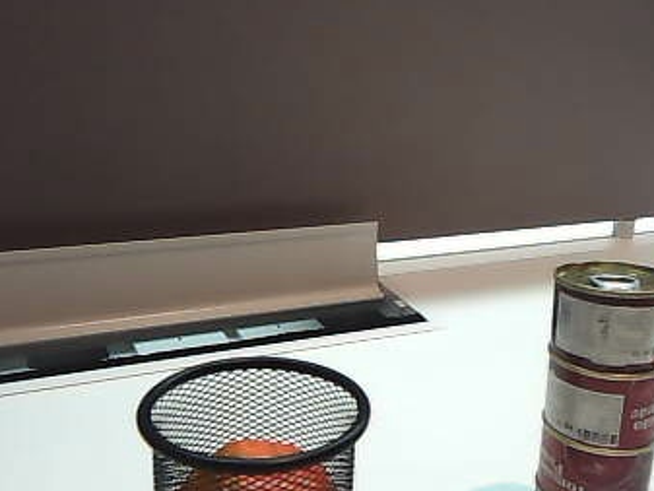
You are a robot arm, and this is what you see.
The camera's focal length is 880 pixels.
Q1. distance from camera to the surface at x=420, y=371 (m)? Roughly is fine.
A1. 0.60 m.

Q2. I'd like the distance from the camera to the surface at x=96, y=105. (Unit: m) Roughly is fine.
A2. 0.67 m.

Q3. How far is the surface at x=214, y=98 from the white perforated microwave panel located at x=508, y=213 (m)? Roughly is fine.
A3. This image doesn't seem to have a white perforated microwave panel in it.

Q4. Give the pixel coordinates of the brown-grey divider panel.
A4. x=266, y=45

